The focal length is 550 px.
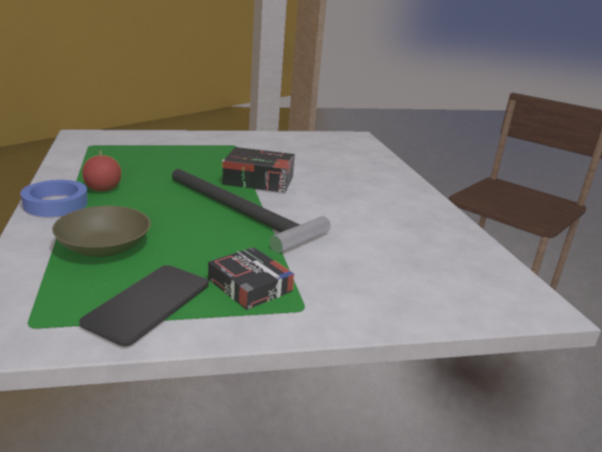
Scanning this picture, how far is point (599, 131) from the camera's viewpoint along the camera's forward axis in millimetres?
2242

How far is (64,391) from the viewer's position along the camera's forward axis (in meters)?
1.746

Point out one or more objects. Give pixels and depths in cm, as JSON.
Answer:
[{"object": "bowl", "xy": [101, 230], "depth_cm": 80.6}, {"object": "box", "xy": [250, 277], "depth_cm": 68.0}, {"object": "phone", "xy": [143, 305], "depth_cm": 64.0}, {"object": "hammer", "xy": [258, 214], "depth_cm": 87.4}]

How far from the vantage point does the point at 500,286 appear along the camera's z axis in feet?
2.541

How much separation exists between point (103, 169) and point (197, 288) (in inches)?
14.09

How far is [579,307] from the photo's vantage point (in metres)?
2.504

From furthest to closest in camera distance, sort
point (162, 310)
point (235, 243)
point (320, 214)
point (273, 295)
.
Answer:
point (320, 214) → point (235, 243) → point (273, 295) → point (162, 310)

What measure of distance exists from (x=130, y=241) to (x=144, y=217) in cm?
8.1

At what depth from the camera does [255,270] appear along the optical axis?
2.282 ft

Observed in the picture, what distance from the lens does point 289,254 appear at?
806 mm

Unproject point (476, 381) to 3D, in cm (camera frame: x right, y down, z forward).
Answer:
(62.2, 55.4, 198.5)

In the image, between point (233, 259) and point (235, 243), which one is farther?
point (235, 243)

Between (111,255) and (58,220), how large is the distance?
0.098 m

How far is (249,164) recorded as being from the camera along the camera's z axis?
0.998 m

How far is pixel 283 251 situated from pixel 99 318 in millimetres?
295

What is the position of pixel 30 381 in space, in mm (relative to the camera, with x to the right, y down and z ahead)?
(-279, 161, 548)

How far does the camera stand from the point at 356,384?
1911mm
